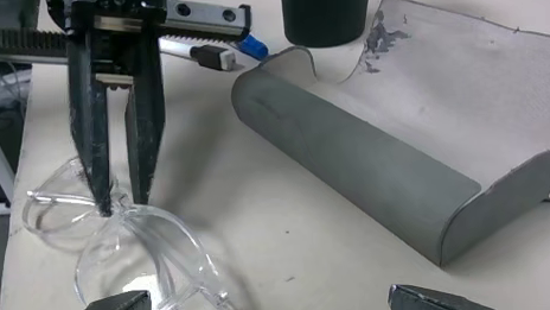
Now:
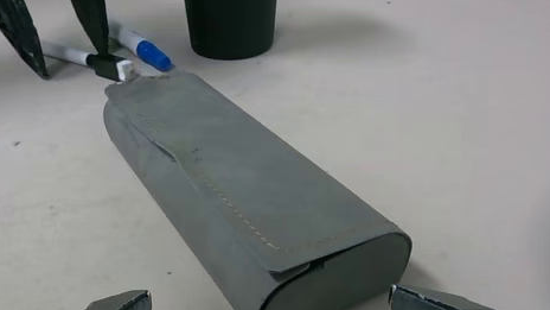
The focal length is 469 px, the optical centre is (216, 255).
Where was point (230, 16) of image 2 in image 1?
[326, 3]
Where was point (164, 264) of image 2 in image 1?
[279, 227]
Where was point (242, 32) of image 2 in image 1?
[337, 19]
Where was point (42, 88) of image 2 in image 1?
hidden
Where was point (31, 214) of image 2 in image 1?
hidden
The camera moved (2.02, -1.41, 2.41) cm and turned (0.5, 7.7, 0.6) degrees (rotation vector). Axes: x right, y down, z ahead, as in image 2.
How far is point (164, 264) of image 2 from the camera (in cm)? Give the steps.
In image 1: (279, 227)
Lens distortion: small
Corrected for the turn = (279, 227) rotated by (-0.5, -7.7, -0.6) degrees = (215, 231)
Parallax in x = 215 - 164 = 51 px
Pixels from centre = 215 - 216 = -1 px
Depth = (focal length · move right - pixels from centre · move ahead) / parallax = (469 · 2.02 - (-1) · 2.41) / 51 = (947.38 - (-2.41)) / 51 = 949.79 / 51 = 18.6 cm
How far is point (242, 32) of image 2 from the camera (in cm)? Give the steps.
In image 1: (337, 19)
Lens distortion: small
Corrected for the turn = (337, 19) rotated by (-0.5, -7.7, -0.6) degrees = (269, 29)
Parallax in x = 269 - 242 = 27 px
Pixels from centre = 269 - 216 = 53 px
Depth = (focal length · move right - pixels from centre · move ahead) / parallax = (469 · 2.02 - 53 · 2.41) / 27 = (947.38 - 127.73) / 27 = 819.65 / 27 = 30.4 cm
